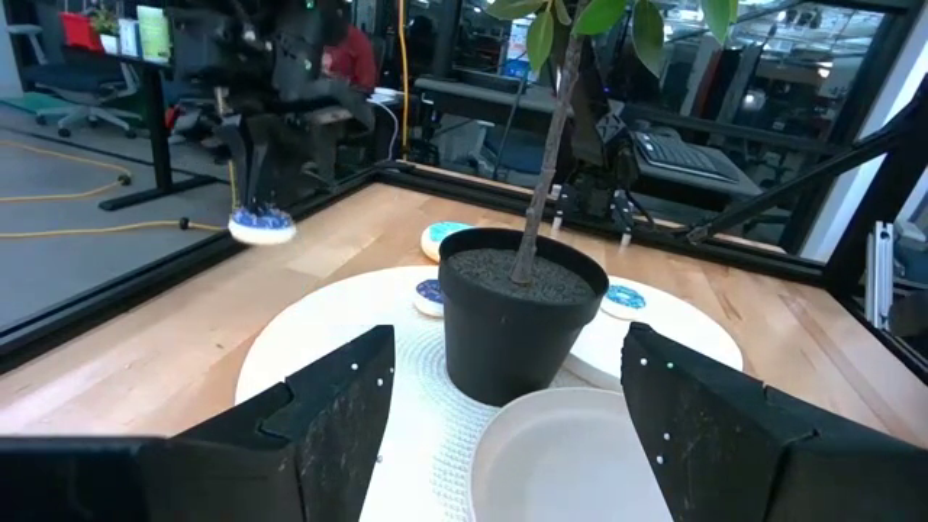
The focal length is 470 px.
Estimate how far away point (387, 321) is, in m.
0.41
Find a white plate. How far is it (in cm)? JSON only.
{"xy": [558, 464], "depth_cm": 29.6}
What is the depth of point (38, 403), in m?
0.28
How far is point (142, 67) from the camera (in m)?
2.33
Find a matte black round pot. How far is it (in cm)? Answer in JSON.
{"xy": [511, 334], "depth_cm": 30.1}
